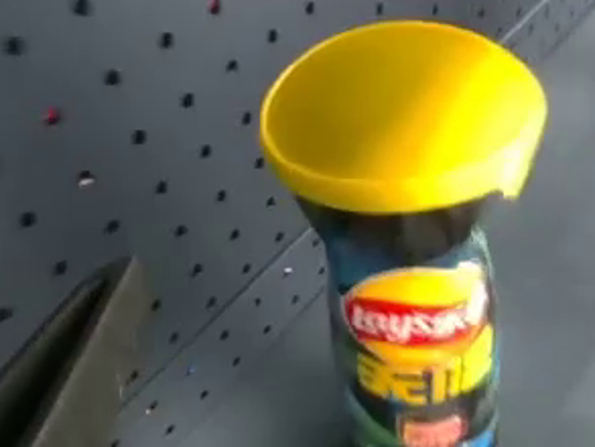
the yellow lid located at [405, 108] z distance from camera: 6.1 inches
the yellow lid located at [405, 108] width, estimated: 2.7 inches
